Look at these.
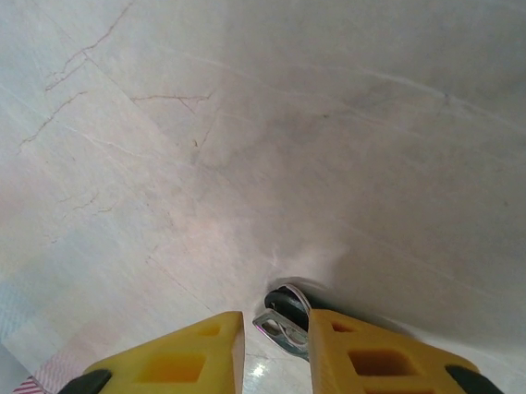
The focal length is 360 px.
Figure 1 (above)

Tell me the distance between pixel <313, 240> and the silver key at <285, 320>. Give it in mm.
31

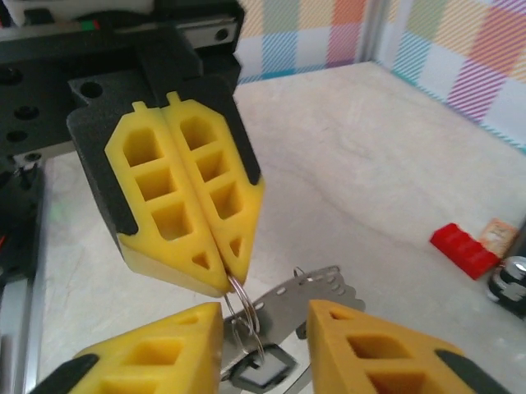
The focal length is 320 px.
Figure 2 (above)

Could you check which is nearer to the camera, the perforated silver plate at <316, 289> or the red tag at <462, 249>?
perforated silver plate

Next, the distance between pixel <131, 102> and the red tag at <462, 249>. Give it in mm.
386

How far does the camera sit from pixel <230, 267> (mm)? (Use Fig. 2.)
102

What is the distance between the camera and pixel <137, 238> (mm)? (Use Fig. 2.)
90

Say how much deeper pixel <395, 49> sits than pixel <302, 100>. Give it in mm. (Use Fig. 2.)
112

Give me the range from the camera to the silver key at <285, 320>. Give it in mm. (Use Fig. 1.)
106

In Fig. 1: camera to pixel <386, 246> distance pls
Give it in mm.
79

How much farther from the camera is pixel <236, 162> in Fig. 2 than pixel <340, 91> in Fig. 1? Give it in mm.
42

